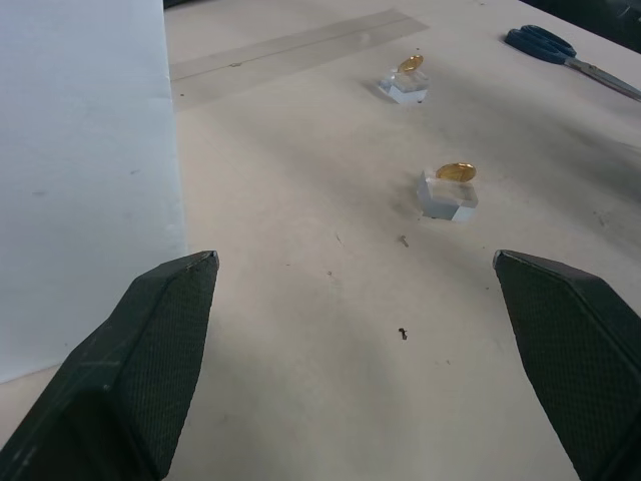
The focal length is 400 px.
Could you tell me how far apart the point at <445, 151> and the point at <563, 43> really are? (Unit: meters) 0.315 m
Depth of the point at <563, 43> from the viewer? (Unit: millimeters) 467 mm
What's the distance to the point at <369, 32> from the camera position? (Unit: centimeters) 41.1 cm
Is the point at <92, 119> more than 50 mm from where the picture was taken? Yep
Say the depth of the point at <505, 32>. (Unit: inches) 19.3 in
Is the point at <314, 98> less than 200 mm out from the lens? Nope
